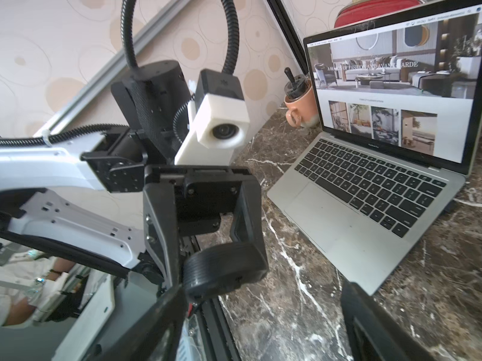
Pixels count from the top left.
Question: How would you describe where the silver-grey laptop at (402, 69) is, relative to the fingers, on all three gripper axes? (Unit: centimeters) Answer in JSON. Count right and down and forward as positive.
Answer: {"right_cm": 18.8, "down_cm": -9.0, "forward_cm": 25.2}

